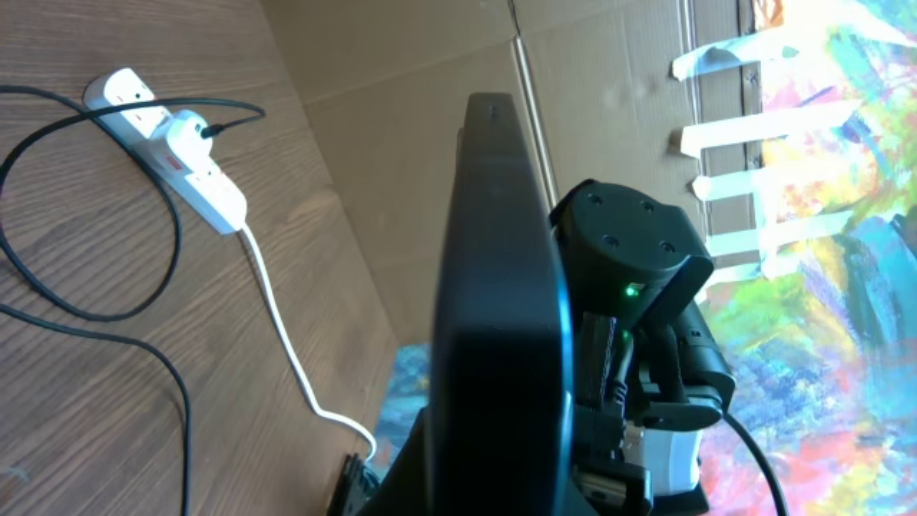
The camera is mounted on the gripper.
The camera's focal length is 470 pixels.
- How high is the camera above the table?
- It's 372 millimeters up.
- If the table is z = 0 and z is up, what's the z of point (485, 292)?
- Its height is 365 millimeters.
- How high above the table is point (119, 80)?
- It's 25 millimeters up.
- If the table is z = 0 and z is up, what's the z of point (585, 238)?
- It's 394 millimeters up.
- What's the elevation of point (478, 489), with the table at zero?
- Its height is 358 millimeters.
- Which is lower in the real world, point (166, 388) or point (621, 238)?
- It's point (166, 388).
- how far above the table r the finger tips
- The tips are 347 millimeters up.
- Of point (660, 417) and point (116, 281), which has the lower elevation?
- It's point (116, 281).
